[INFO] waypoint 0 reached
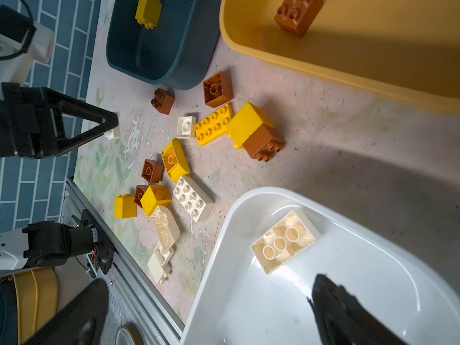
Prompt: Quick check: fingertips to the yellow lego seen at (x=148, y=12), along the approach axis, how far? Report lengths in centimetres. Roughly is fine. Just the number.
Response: 41

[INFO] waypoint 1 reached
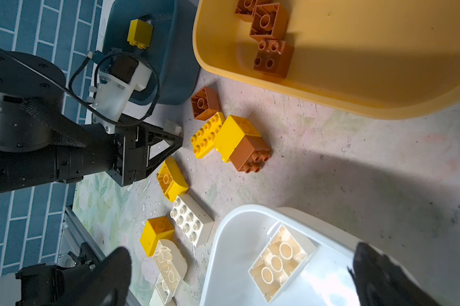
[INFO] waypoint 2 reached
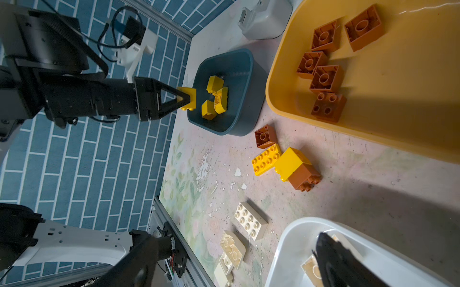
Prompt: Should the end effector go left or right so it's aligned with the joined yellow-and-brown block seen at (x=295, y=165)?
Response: right

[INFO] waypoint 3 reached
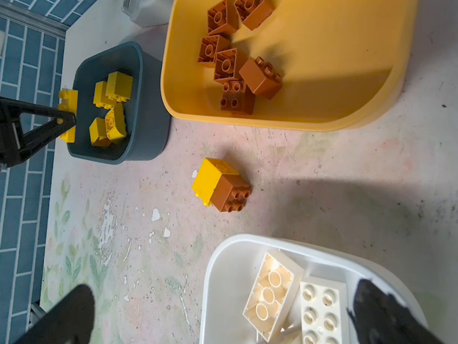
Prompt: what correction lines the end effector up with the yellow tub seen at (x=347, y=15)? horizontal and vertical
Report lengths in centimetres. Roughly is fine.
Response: right 12 and up 7

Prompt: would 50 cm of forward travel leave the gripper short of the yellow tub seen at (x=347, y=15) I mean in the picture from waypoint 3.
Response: Nope.

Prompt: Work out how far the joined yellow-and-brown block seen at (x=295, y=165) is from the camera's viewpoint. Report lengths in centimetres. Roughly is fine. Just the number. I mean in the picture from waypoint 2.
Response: 23

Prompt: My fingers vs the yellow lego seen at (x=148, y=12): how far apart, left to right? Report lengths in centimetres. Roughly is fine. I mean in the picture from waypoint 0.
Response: left 10

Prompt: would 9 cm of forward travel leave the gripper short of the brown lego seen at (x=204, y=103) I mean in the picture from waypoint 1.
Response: Yep.

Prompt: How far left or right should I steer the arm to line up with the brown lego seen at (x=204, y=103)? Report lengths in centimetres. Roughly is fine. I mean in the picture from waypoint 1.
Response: left 4

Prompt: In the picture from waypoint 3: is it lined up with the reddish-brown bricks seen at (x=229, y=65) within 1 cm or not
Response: Nope.

